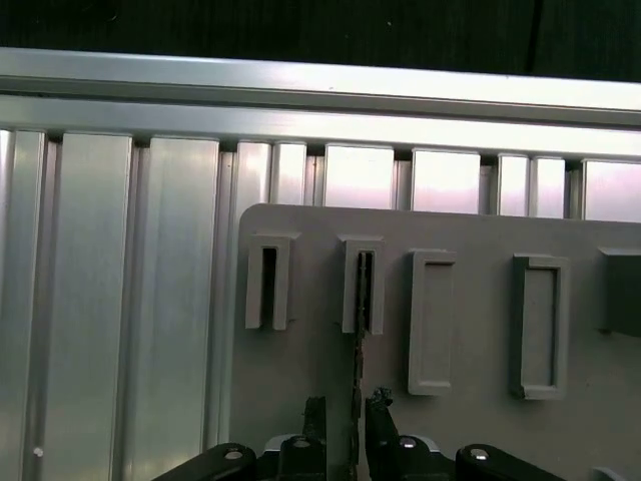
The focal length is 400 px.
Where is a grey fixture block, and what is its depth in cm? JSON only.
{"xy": [433, 320], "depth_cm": 16.3}
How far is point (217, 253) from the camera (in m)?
0.177
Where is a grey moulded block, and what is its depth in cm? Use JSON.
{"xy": [542, 276], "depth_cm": 16.3}
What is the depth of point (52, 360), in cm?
17.5
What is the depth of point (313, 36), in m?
1.007
